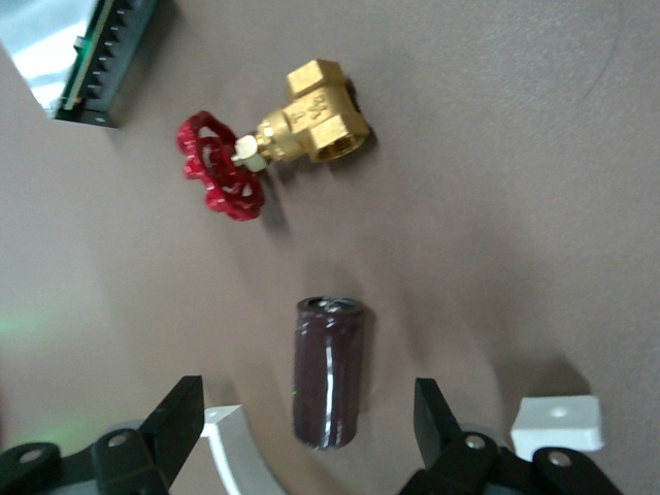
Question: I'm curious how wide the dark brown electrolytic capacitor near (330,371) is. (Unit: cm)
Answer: 3.0 cm

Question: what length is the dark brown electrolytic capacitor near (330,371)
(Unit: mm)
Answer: 65 mm

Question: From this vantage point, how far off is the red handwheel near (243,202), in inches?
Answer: 6.9 in

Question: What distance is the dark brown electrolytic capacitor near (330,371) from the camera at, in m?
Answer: 0.168 m

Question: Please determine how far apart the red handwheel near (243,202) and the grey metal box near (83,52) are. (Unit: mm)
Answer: 128 mm

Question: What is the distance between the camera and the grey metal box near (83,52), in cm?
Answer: 20.8 cm

